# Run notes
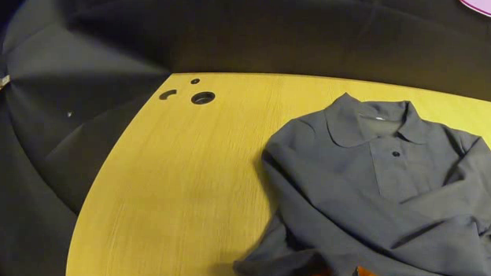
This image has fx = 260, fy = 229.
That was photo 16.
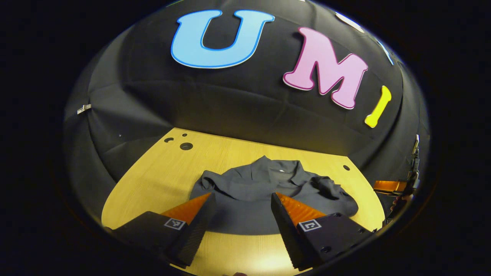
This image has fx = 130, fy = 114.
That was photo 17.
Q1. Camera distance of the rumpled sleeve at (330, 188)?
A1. approx. 31.2 centimeters

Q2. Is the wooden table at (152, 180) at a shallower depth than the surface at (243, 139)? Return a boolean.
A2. true

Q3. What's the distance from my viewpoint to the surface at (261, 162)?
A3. approx. 42.4 centimeters

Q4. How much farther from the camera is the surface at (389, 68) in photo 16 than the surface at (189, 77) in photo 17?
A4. 18.1 centimeters

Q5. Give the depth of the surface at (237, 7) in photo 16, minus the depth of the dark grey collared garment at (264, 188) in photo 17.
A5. 12.1 centimeters

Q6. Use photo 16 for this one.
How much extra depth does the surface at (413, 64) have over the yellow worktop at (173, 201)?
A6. approx. 11.2 centimeters

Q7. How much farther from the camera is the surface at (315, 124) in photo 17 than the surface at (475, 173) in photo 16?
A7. 13.8 centimeters

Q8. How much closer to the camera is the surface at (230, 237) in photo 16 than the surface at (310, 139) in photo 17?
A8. 19.4 centimeters

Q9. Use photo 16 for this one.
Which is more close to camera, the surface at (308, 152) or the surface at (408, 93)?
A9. the surface at (308, 152)

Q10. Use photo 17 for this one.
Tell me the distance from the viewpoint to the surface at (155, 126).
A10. approx. 46.7 centimeters

